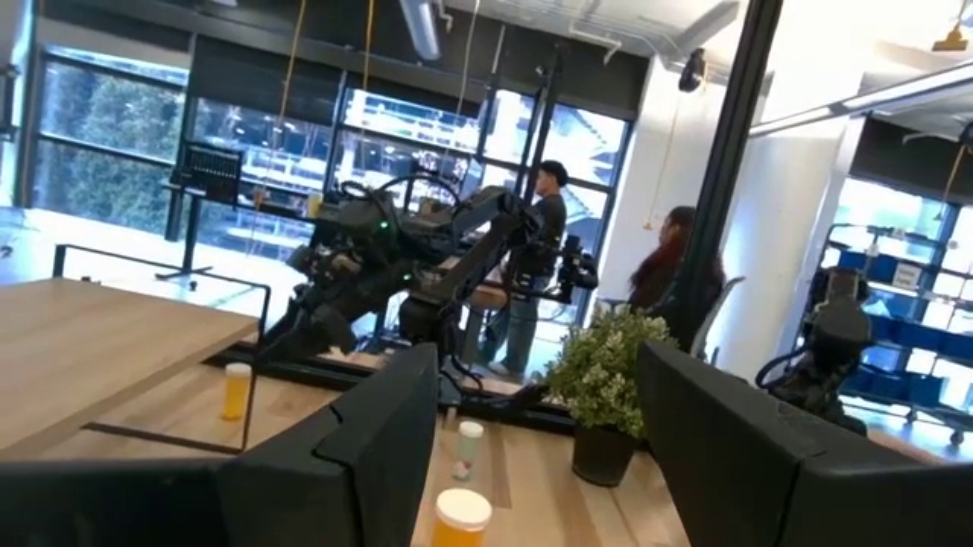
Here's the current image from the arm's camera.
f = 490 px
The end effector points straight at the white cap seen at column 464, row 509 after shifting three centimetres left and twenty-five centimetres down.
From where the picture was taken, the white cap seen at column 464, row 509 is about thirty-nine centimetres away.
